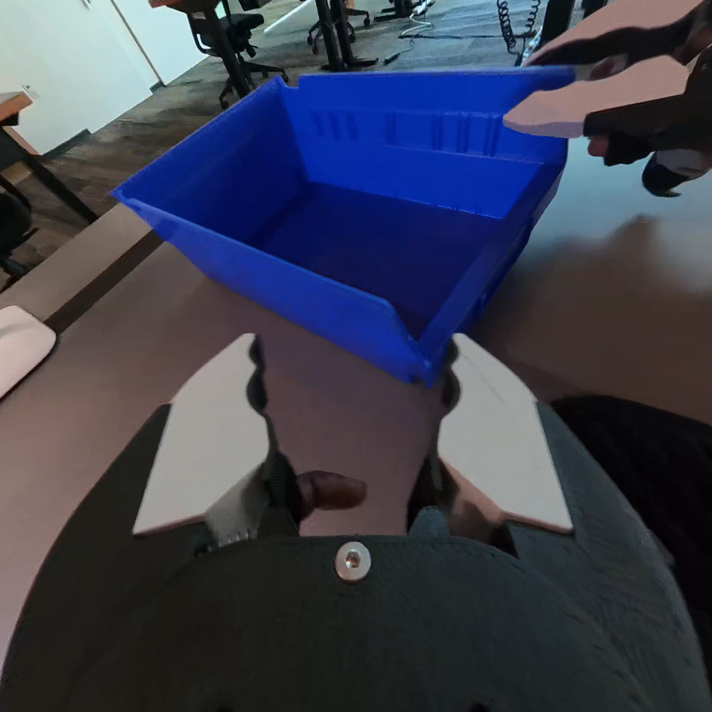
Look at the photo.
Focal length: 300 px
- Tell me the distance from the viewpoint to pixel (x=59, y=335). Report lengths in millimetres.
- 335 millimeters.
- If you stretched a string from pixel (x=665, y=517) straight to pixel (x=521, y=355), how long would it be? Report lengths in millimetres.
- 105 millimeters.
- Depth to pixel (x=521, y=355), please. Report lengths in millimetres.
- 205 millimeters.
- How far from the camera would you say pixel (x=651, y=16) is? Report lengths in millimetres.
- 165 millimeters.
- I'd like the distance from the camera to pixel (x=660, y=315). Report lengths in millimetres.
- 197 millimeters.
